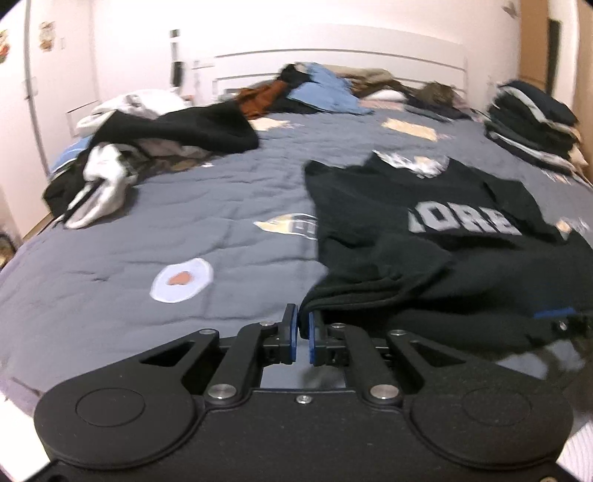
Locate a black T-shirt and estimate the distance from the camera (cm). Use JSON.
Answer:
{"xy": [426, 222], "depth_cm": 36.4}

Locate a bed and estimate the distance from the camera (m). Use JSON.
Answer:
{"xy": [230, 222], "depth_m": 0.364}

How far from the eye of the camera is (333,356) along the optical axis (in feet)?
0.313

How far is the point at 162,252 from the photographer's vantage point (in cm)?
31.4

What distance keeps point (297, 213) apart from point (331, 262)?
0.117 meters

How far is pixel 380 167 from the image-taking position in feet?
1.570

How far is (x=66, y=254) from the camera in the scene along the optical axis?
0.307m

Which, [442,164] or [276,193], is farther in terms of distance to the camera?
[442,164]

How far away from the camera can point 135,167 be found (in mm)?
517

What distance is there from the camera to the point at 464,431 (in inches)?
1.51

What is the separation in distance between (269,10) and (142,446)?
1.995 meters

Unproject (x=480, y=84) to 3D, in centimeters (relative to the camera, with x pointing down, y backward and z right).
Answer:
(-118.9, -149.1, 131.1)

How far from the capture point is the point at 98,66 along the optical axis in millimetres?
1412

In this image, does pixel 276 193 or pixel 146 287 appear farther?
pixel 276 193

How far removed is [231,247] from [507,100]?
1.098 metres

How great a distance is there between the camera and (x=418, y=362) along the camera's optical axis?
6.8cm

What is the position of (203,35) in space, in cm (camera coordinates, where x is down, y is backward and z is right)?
(-141.7, -138.7, -67.8)

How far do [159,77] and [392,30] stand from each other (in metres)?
1.647

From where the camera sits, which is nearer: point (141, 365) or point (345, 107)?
point (141, 365)
